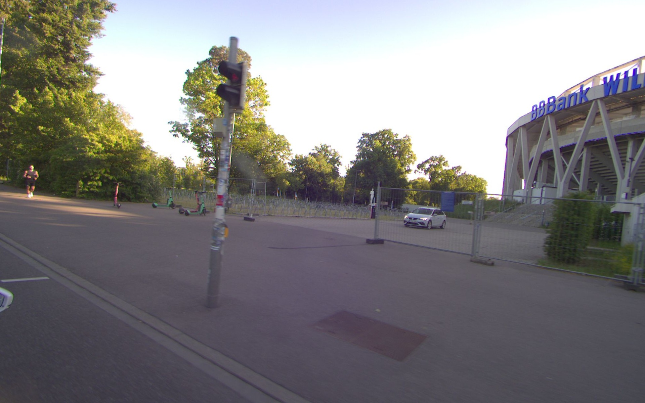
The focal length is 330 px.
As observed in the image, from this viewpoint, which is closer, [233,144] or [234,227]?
[234,227]

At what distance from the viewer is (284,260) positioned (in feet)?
26.1

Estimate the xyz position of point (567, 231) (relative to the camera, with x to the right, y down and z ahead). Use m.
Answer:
(7.83, 0.64, 10.65)

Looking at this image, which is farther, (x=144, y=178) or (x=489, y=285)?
(x=144, y=178)

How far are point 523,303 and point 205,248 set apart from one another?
7.22 metres

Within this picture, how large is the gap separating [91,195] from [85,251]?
49.9 feet

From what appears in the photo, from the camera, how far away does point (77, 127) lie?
22.1m

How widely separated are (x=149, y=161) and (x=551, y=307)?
24.9m

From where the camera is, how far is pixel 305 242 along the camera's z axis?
11.2m

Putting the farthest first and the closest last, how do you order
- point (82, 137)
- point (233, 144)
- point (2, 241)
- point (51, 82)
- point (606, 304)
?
point (233, 144) → point (51, 82) → point (82, 137) → point (2, 241) → point (606, 304)

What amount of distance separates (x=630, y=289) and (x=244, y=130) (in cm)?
4314

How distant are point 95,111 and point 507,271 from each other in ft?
83.8

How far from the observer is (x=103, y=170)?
19.6 m

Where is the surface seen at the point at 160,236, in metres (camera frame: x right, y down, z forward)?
(-4.85, 0.74, 9.85)

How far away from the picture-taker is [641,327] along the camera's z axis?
5.22 metres

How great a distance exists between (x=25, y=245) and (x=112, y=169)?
15.5 meters

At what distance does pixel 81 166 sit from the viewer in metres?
19.9

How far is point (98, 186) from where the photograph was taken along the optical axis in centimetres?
1936

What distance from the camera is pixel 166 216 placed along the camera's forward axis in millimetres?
15787

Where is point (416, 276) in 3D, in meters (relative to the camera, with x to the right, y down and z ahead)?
(2.07, 1.42, 7.41)

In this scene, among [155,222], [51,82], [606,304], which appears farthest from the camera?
[51,82]

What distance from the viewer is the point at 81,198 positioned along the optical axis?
62.7 ft

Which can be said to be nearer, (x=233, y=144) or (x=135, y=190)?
(x=135, y=190)
